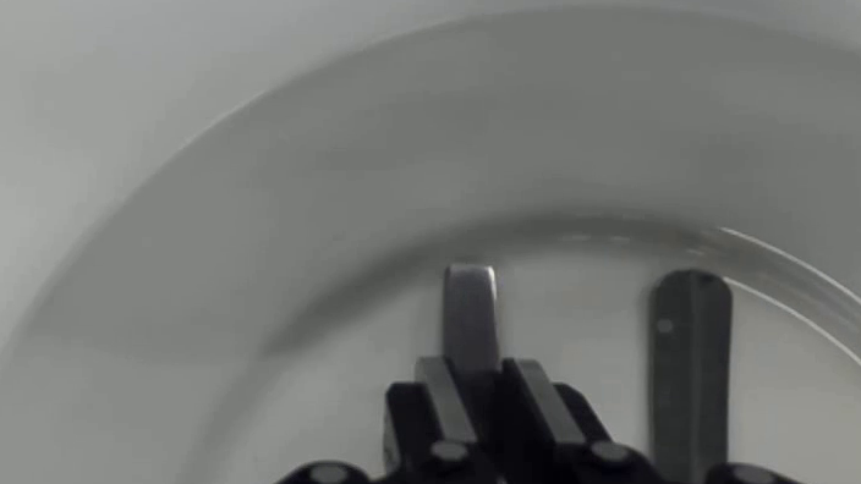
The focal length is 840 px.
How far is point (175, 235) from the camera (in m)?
0.16
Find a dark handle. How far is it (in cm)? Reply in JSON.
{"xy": [690, 378], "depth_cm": 17.1}
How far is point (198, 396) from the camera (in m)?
0.17
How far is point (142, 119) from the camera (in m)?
0.19
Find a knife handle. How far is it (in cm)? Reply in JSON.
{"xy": [470, 314], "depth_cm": 17.2}
